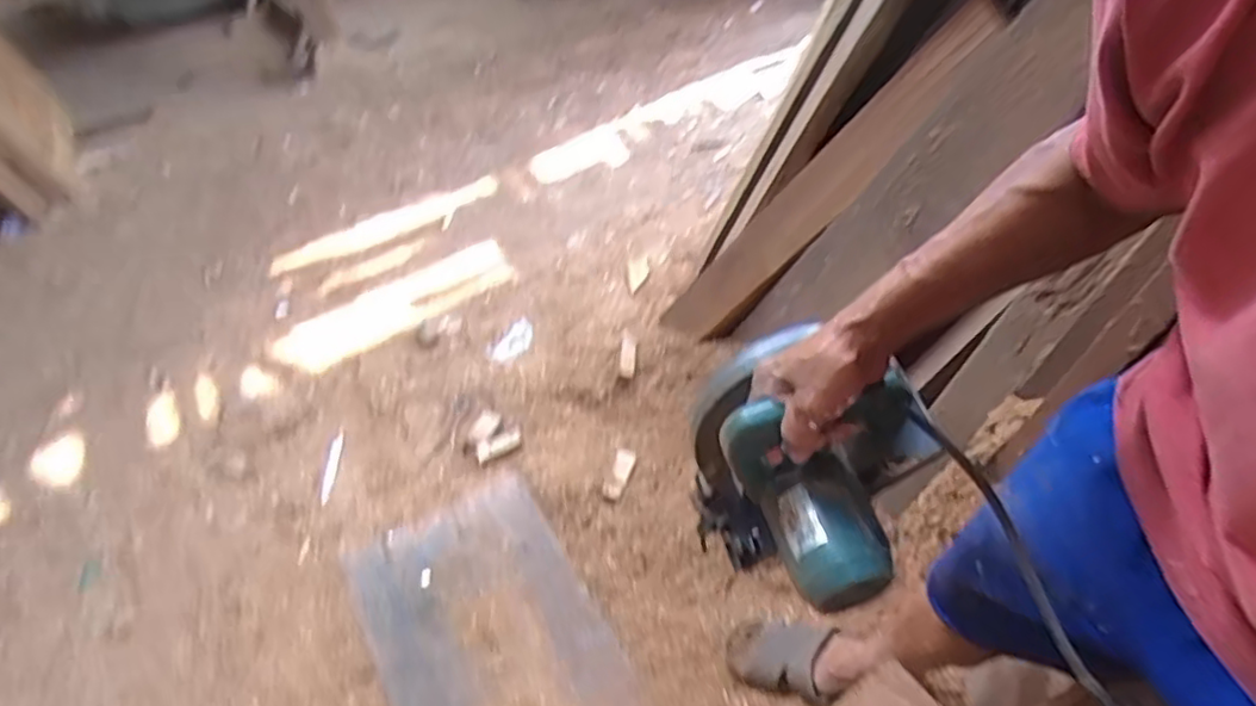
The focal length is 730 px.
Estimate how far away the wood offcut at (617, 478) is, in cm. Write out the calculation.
Opposite edges: (629, 449), (609, 500)
Actual span ≈ 11.4 cm
Span in the image = √((629 − 609)² + (500 − 449)²) = 55 px
Depth = focal length × actual span / span in the image = 730 × 11.4 / 55 = 151.3 cm
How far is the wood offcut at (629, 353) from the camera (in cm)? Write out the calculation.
Opposite edges: (628, 332), (627, 379)
Actual span ≈ 11.6 cm
Span in the image = √((628 − 627)² + (379 − 332)²) = 47 px
Depth = focal length × actual span / span in the image = 730 × 11.6 / 47 = 180.2 cm
